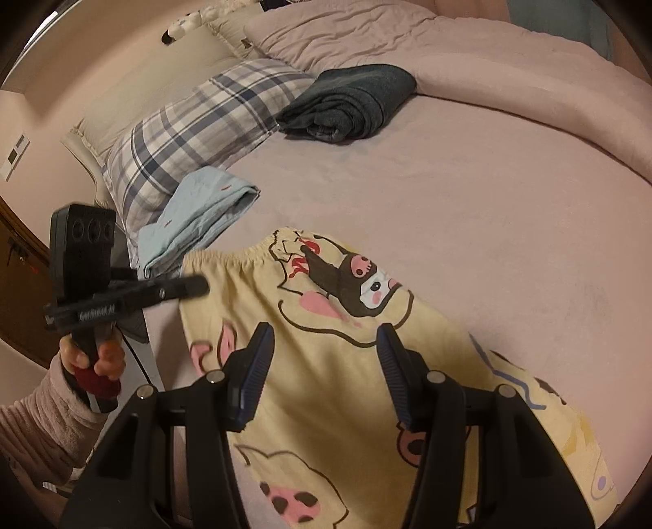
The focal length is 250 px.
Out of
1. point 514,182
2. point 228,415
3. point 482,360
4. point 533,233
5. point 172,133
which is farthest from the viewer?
point 172,133

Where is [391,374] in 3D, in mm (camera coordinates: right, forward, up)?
(26, 95, -46)

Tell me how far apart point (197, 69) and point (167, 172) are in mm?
552

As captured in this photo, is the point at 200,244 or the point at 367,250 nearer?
the point at 367,250

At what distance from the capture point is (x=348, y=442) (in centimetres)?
15.3

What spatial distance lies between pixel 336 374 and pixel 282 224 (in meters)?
0.213

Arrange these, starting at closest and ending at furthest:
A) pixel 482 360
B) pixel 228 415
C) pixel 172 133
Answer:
pixel 228 415, pixel 482 360, pixel 172 133

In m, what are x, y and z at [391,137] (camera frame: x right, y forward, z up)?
(0.100, 0.361, 0.209)

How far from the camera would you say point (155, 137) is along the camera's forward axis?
419mm

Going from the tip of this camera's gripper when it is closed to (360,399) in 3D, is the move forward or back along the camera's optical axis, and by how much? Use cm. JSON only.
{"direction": "forward", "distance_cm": 4.2}

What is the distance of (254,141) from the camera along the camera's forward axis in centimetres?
52.2

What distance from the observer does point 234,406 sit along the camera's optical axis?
70mm

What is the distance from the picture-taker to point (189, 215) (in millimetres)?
353

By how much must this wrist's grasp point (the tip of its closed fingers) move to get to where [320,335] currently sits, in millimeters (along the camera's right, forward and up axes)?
(-9, 77, -23)

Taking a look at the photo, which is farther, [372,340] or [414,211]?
[414,211]

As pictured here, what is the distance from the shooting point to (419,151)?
31.9cm

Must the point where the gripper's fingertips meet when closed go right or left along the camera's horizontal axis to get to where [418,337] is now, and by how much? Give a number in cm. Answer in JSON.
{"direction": "right", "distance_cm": 6.9}

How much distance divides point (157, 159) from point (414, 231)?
1.761 ft

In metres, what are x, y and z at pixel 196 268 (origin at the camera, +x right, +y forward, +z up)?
(-0.138, 0.233, -0.004)

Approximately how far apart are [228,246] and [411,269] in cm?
26.0

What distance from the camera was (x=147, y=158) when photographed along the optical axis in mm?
413

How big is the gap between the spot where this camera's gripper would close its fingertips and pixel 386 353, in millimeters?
35

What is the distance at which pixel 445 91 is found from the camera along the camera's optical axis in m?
0.361

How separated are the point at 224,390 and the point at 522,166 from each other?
0.379 m

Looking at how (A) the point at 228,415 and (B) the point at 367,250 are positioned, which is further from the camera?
(B) the point at 367,250

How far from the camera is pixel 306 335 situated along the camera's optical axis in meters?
0.208

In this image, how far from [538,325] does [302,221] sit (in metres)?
0.289
